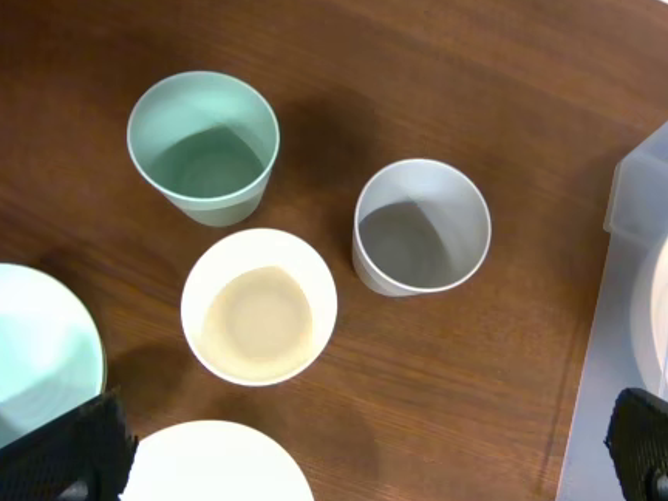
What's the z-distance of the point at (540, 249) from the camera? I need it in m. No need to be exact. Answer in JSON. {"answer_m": 0.37}
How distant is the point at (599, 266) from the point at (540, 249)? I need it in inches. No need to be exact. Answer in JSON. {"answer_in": 2}
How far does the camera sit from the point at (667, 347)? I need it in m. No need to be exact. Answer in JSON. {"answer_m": 0.25}
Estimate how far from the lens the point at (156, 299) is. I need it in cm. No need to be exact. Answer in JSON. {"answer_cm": 33}
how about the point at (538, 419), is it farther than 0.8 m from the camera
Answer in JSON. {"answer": false}
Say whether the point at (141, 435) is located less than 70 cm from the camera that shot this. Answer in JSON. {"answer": true}
